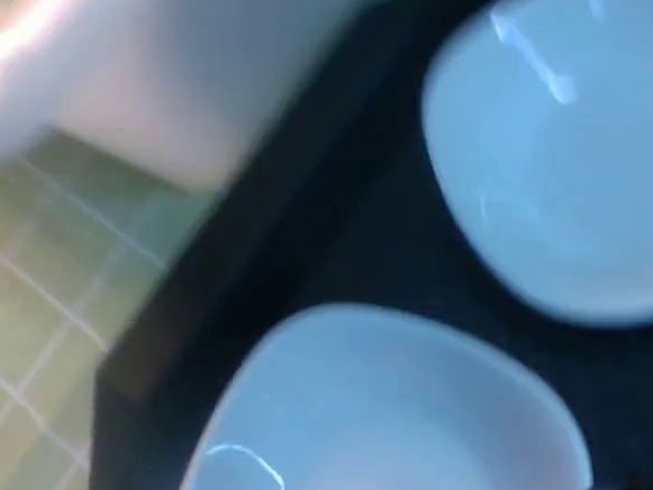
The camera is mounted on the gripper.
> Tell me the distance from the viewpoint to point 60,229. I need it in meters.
Its depth is about 0.404 meters.
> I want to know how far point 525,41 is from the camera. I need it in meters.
I'd say 0.352 meters.
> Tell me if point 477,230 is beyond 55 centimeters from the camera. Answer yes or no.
no
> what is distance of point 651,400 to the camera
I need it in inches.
Roughly 11.8 inches from the viewpoint.
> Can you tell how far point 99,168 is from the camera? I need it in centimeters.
I'd say 40.5 centimeters.
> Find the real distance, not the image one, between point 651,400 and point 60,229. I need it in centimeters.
Estimated: 23.2 centimeters.
